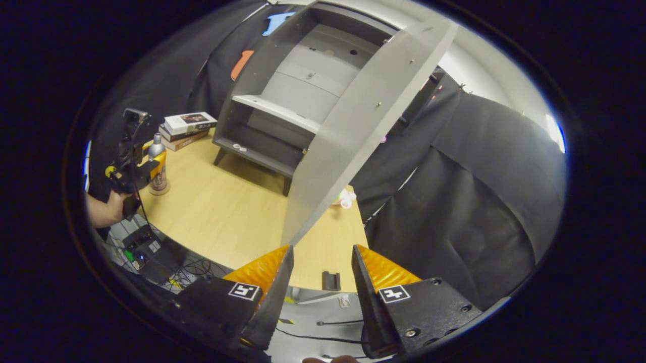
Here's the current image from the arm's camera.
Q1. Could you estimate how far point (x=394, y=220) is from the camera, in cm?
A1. Approx. 117.9 centimetres.

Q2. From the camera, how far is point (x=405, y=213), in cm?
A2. Approx. 111.5 centimetres.

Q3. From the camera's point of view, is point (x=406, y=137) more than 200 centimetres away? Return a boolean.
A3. False

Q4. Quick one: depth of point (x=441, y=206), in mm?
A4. Approx. 868 millimetres.

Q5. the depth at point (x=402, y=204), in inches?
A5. Approx. 45.8 inches.

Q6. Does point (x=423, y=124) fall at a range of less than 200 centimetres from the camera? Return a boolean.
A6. True

